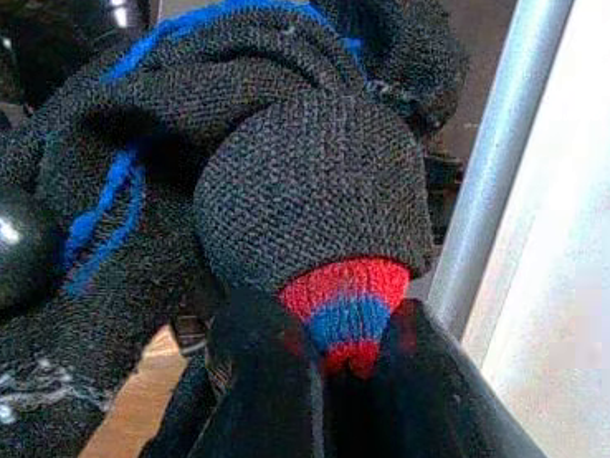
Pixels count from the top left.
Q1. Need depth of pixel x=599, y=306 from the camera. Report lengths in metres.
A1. 0.278

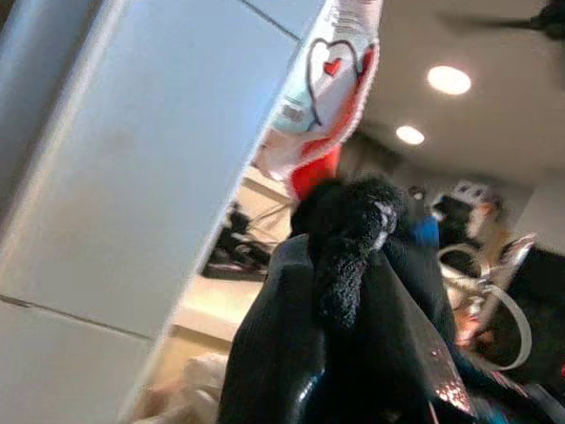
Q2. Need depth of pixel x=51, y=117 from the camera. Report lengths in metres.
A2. 0.240

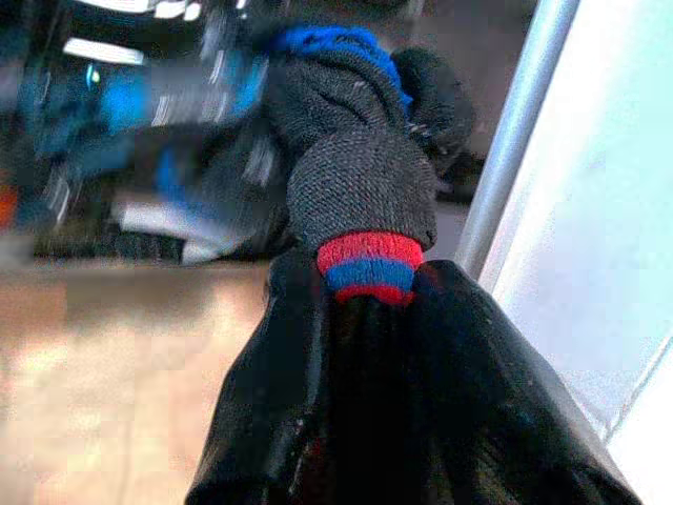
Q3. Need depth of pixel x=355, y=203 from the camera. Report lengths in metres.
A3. 0.085

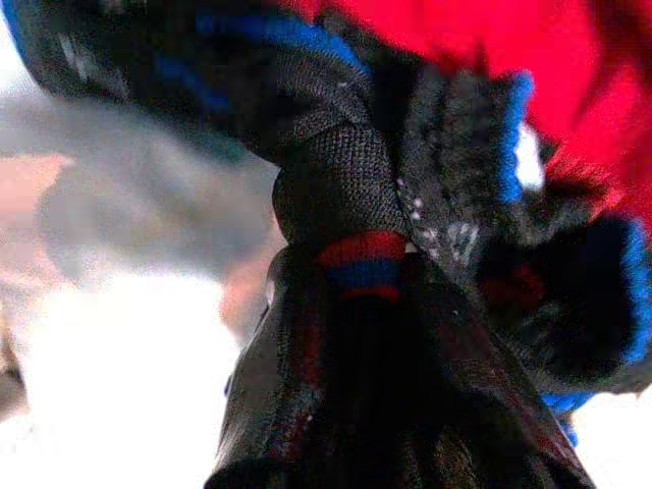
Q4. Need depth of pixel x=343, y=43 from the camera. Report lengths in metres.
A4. 0.086

